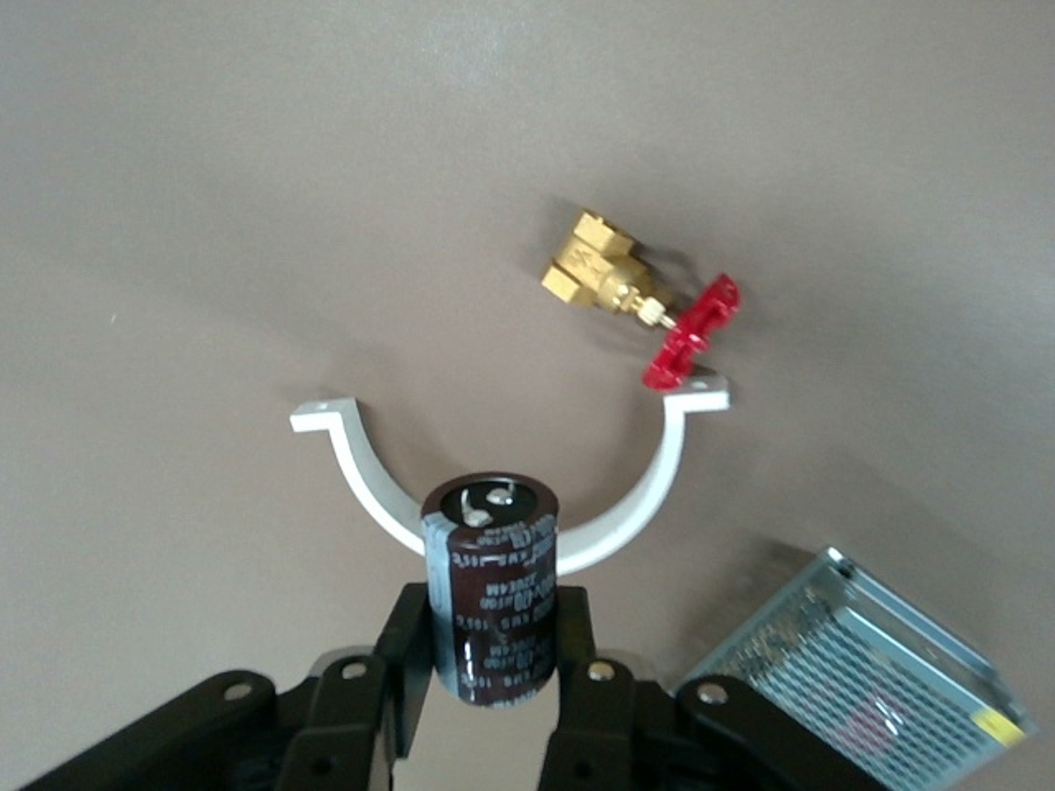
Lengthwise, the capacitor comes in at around 2.1 inches.
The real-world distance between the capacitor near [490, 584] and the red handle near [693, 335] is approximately 5.3 inches.
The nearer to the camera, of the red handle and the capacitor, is the capacitor.
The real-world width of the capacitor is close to 1.1 inches.
